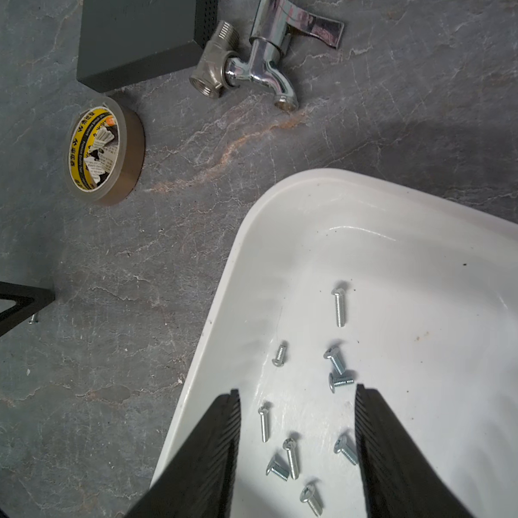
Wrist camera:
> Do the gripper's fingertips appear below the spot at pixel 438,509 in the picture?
No.
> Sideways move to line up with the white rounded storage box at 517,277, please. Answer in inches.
It comes to 4.0 inches right.
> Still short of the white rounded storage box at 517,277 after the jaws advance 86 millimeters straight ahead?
No
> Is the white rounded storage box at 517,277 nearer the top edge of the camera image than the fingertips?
Yes.
